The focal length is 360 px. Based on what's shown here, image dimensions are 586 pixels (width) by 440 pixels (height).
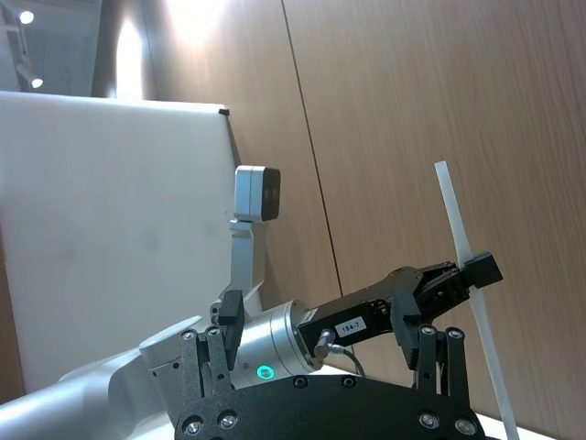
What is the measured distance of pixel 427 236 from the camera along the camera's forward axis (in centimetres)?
52.1

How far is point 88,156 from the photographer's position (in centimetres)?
74.4

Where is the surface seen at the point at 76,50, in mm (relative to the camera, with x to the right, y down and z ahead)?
(-1747, -1352, 2847)

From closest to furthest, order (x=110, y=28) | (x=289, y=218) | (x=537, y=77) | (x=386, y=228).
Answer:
(x=537, y=77)
(x=386, y=228)
(x=289, y=218)
(x=110, y=28)

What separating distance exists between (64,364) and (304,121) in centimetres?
65.6

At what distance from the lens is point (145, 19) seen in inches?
57.26

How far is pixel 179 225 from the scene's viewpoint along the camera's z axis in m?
0.831

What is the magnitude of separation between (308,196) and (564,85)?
0.452 metres

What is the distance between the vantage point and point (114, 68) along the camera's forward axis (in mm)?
2104

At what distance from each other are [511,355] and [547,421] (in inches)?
3.12

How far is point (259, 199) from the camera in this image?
0.265 m

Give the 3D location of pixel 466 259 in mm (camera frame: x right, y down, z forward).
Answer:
(118, 27, 245)

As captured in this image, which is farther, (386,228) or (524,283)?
(386,228)

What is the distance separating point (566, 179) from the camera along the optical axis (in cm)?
36.7

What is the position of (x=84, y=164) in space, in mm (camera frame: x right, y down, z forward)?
(-435, -115, 738)

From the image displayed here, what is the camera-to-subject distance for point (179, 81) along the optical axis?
3.971ft

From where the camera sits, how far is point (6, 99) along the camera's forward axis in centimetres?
67.8

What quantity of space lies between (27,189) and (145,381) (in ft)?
1.874

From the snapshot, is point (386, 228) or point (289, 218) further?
point (289, 218)

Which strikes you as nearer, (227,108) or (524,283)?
(524,283)

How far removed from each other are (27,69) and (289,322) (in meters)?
3.576

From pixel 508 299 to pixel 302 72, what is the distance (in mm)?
511

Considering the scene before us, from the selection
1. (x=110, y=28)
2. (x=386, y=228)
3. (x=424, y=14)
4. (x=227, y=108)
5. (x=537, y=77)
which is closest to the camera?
(x=537, y=77)
